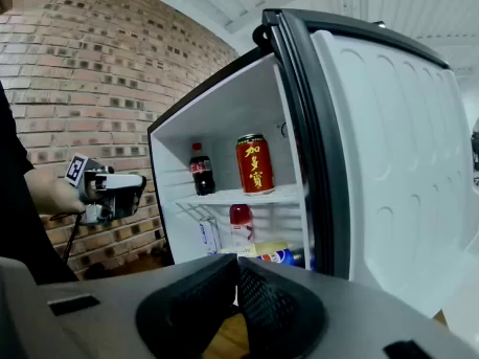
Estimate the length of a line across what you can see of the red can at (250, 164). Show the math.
Physical size ≈ 6.2 cm
Opposite edges: (239, 166), (270, 161)
Size in pixels = √((270 − 239)² + (166 − 161)²) = 31 px
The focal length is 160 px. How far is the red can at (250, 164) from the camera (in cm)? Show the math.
Distance from the camera = focal length × physical size ÷ size in pixels = 160 × 6.2 ÷ 31 = 32.0 cm
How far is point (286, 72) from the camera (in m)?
0.130
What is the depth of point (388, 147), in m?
0.135
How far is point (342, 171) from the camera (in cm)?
12.0
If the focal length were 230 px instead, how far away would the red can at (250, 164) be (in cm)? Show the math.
Distance from the camera = focal length × physical size ÷ size in pixels = 230 × 6.2 ÷ 31 = 46.0 cm
